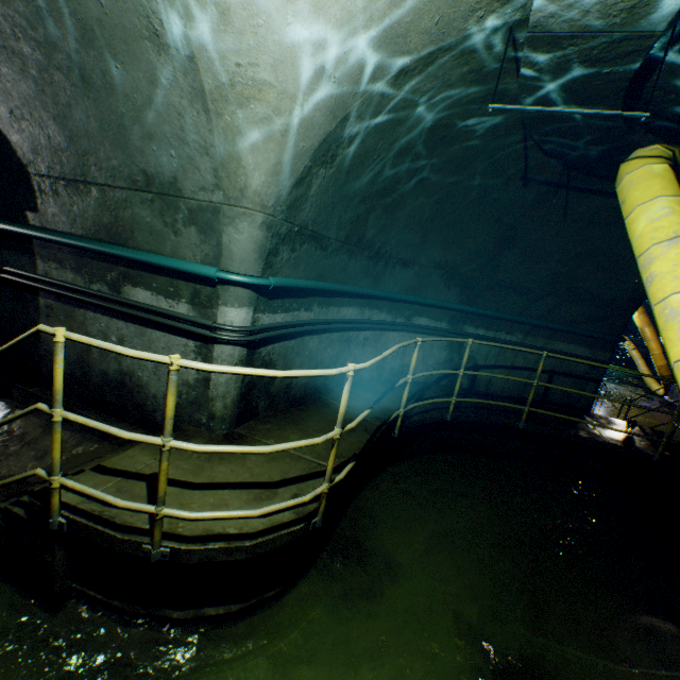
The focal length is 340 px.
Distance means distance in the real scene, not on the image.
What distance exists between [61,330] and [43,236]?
2.58 m

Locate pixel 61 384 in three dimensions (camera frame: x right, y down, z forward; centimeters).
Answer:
(-166, 26, 202)

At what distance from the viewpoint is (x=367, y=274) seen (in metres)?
5.42

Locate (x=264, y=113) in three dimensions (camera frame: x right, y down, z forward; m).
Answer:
(-0.57, -1.70, 2.55)

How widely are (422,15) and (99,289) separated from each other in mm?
3866

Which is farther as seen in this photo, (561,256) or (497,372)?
(497,372)

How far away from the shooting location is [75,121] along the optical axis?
313 centimetres

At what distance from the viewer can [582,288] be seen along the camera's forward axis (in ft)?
20.9

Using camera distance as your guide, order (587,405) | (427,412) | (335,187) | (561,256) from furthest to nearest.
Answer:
(587,405) > (561,256) > (427,412) > (335,187)

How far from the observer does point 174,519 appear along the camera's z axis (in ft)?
7.77

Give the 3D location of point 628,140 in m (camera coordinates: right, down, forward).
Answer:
(3.00, -2.07, 3.54)

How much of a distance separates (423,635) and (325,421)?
2246mm

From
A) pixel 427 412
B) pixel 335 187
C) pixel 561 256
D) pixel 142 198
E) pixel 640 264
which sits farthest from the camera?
pixel 561 256

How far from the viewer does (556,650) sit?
2.87 m

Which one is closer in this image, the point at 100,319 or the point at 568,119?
the point at 568,119

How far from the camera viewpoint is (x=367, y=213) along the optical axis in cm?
458

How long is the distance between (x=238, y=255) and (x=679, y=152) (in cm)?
450

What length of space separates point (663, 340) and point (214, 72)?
147 inches

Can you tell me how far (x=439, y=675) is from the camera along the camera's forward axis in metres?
2.64

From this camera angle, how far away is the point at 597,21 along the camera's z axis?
2199 millimetres

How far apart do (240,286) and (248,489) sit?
1793mm

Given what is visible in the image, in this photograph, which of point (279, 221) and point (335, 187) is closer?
point (279, 221)

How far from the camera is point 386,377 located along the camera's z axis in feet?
21.5
